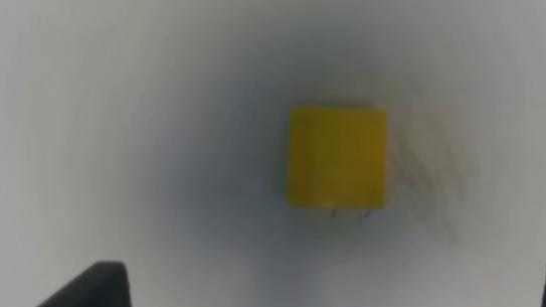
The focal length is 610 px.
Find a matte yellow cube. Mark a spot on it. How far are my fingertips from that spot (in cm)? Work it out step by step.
Where the fingertips would meet: pixel (343, 281), depth ≈ 12.4 cm
Matte yellow cube: pixel (338, 144), depth ≈ 25.2 cm
Forward = object depth − fingertip depth = 25.2 − 12.4 = 12.8 cm
Right of the fingertips ≈ 0.1 cm
Down from the fingertips ≈ -2.5 cm
Total distance = √(forward² + right² + down²) = √(12.8² + 0.1² + (-2.5)²) = 13.0 cm
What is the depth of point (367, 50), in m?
0.294
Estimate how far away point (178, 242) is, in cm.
28.2
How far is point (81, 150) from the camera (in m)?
0.282
